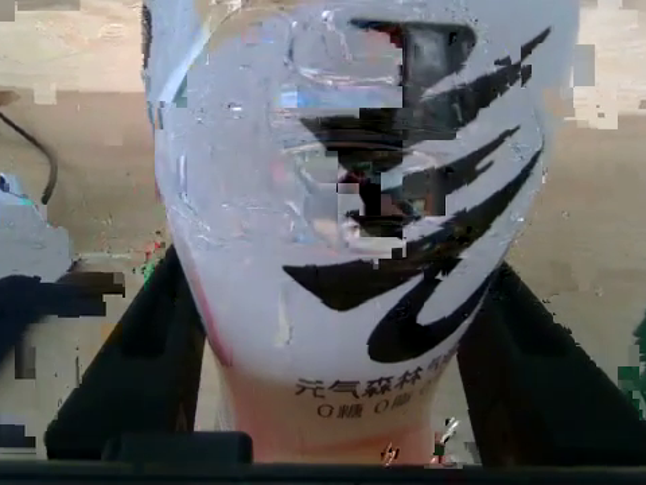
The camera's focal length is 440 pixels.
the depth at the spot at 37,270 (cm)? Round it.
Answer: 26 centimeters
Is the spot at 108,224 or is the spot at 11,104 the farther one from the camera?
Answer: the spot at 11,104
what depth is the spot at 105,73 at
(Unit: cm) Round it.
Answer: 50 centimeters
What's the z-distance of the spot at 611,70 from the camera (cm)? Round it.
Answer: 40 centimeters
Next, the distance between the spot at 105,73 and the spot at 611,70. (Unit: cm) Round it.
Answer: 52 centimeters
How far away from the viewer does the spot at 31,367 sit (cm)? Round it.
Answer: 24 centimeters
